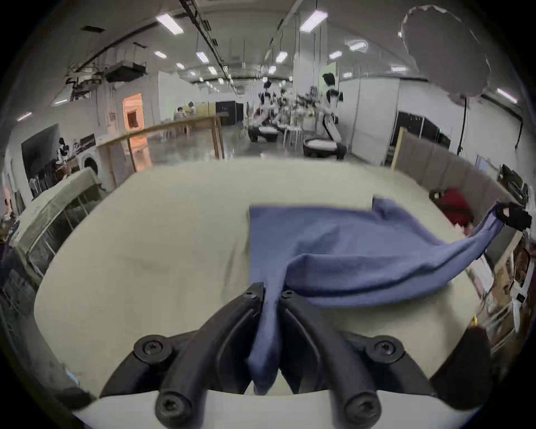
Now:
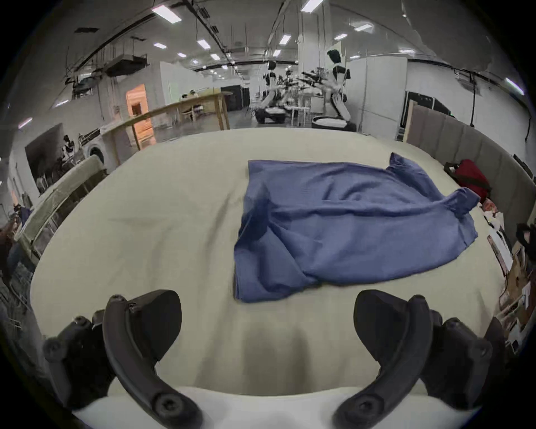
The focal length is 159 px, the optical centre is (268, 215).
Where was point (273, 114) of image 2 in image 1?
[266, 133]
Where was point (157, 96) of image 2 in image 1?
[152, 107]
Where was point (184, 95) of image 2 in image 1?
[180, 108]
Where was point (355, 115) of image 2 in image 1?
[345, 136]
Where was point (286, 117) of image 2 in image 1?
[278, 135]
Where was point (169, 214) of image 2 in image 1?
[182, 262]
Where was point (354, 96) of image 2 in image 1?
[345, 116]
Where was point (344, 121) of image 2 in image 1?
[335, 144]
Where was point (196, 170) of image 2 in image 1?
[200, 213]
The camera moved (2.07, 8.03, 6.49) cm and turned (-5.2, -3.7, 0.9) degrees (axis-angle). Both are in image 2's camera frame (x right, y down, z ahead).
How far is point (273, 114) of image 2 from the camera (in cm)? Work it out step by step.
Match in image 1: (266, 133)
Lens distortion: too large to triangulate
Depth by eye ≈ 301.8 cm
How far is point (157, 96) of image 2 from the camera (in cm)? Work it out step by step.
Match in image 1: (152, 107)
Lens distortion: too large to triangulate
Depth by eye ≈ 398.5 cm
